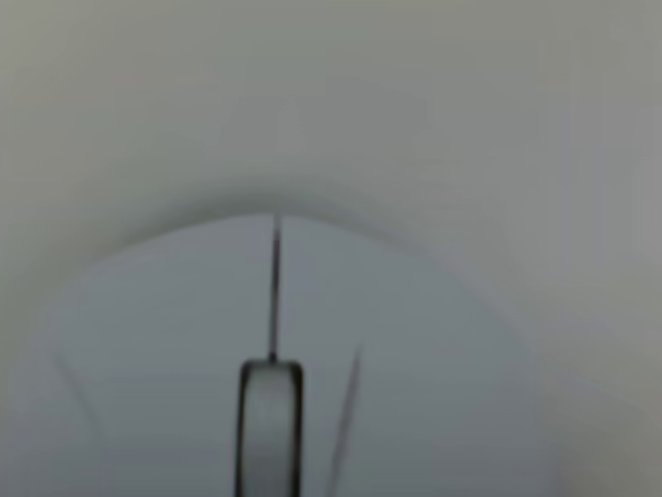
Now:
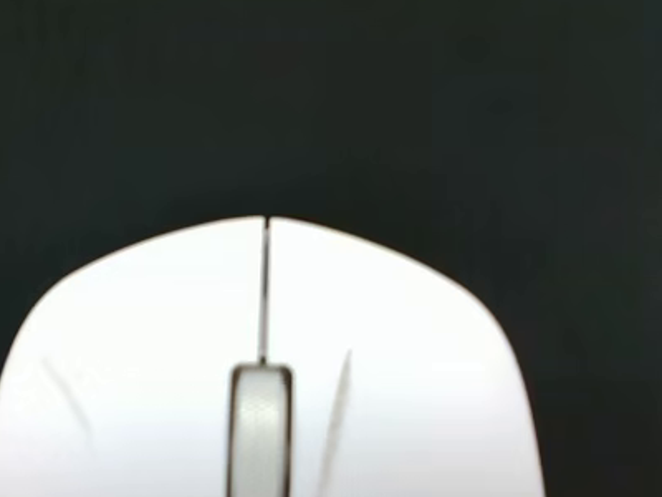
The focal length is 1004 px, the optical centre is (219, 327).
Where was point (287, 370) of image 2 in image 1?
moved
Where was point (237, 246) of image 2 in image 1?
moved
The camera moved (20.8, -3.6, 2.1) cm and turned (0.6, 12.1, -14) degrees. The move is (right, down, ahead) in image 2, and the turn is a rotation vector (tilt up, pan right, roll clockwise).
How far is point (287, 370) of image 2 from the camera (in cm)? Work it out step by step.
Match in image 1: it moved, so can't triangulate
Estimated depth ≈ 9.9 cm
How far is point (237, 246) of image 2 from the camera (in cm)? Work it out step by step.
Match in image 1: it moved, so can't triangulate
Estimated depth ≈ 10.1 cm
